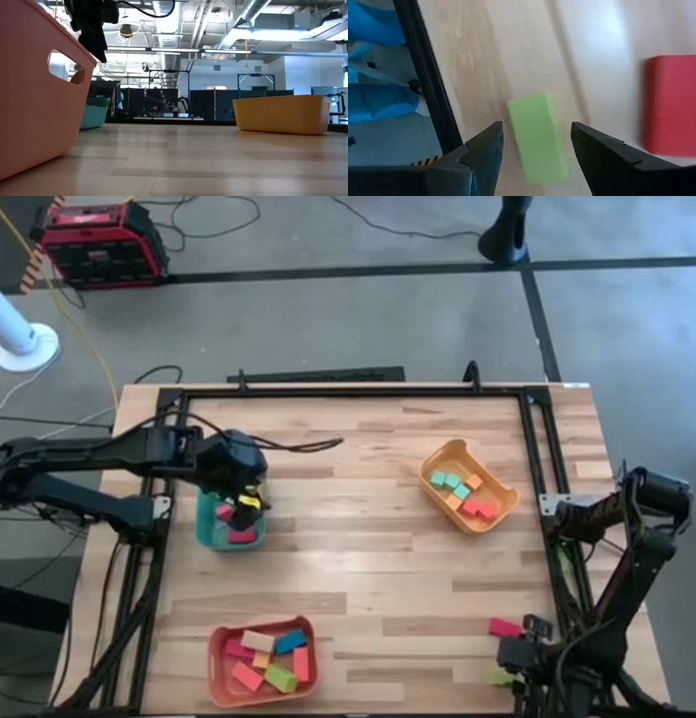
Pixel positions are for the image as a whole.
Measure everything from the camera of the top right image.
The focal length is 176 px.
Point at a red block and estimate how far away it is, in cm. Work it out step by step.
Pixel: (669, 104)
Endpoints: (668, 55), (668, 155)
Size in pixels = 155 - 55 = 100 px
Physical size: about 6.5 cm
Distance = focal length * physical size / size in pixels = 176 * 6.5 / 100 = 11.4 cm
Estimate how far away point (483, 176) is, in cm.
6.9
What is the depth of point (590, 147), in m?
0.09
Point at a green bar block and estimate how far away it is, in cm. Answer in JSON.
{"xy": [537, 138], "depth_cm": 12.5}
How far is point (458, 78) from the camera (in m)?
0.14
